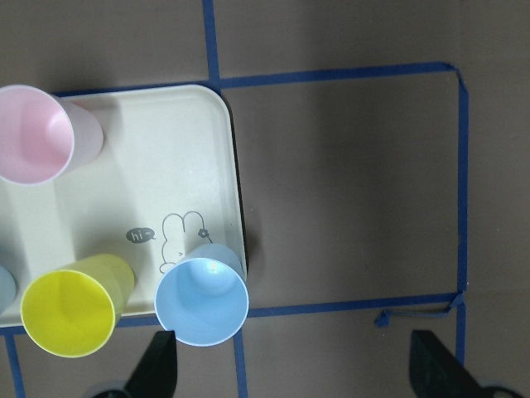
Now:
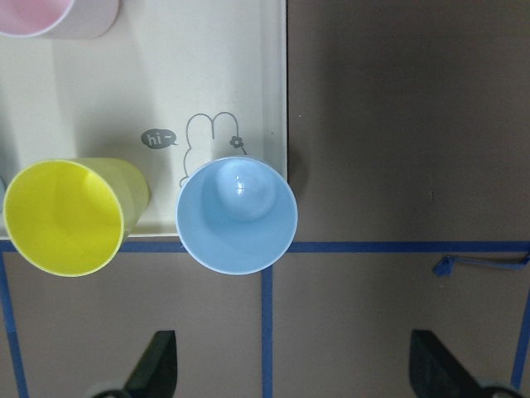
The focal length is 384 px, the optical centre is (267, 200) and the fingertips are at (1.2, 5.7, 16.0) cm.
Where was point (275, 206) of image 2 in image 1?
[237, 283]
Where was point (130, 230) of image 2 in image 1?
[121, 311]
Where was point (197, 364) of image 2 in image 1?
out of view
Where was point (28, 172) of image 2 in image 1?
[39, 281]
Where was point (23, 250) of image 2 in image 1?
[35, 339]
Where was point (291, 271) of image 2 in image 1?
[257, 333]
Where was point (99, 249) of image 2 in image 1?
[97, 332]
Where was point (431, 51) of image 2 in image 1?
[349, 155]
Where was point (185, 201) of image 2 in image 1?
[162, 290]
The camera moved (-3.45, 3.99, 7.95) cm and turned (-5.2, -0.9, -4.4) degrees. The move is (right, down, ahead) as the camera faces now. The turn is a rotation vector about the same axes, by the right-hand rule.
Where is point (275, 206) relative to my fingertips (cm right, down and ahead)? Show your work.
Match in image 1: (237, 283)
Lens distortion: small
Without the rotation = (237, 283) rotated by (5.2, 0.9, 4.4) degrees = (239, 245)
Parallax in y = 245 - 206 = 39 px
Pixels from centre = 245 - 200 = 45 px
Depth = (focal length · move down - pixels from centre · move ahead) / parallax = (384 · 3.99 - 45 · 7.95) / 39 = (1532.16 - 357.75) / 39 = 1174.41 / 39 = 30.1 cm
Right of the camera = (x - centre x) · depth / focal length = (275 - 267) · 30.1 / 384 = 0.6 cm
Down from the camera = (y - centre y) · depth / focal length = (206 - 200) · 30.1 / 384 = 0.5 cm
Offset = (right, down, depth) - fingertips = (0.6, 0.5, 30.1) - (1.2, 5.7, 16.0) = (-0.6, -5.2, 14.1) cm
Between the fingers? no
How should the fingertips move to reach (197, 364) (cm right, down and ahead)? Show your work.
Match in image 1: out of view, so can't triangulate
Depth by eye ≈ 36.5 cm
Right of the camera = (x - centre x) · depth / focal length = (197 - 267) · 36.5 / 384 = -6.7 cm
Down from the camera = (y - centre y) · depth / focal length = (364 - 200) · 36.5 / 384 = 15.6 cm
Offset = (right, down, depth) - fingertips = (-6.7, 15.6, 36.5) - (1.2, 5.7, 16.0) = (-7.9, 9.9, 20.5) cm
Between the fingers? no
